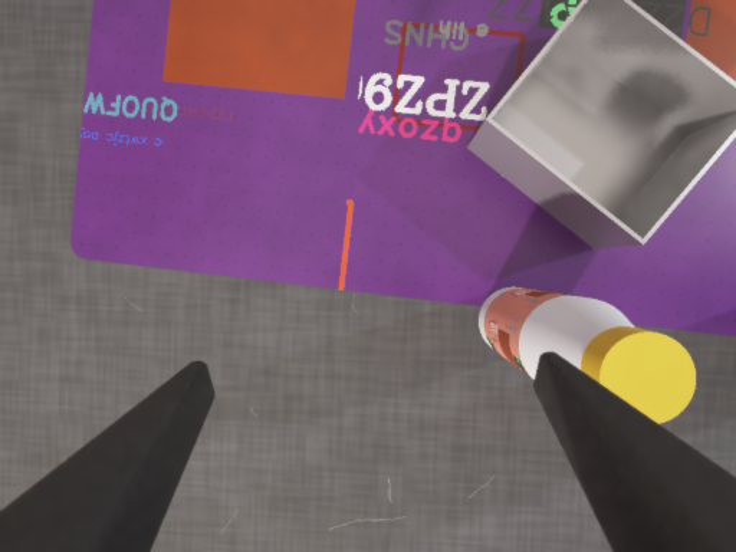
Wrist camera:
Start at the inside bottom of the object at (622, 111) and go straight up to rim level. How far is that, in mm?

49

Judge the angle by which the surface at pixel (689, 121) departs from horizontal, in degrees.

90

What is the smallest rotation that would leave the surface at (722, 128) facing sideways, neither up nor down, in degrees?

1

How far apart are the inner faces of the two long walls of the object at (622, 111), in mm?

90

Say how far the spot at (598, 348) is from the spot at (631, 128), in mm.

195

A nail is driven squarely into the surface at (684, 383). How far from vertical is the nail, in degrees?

0

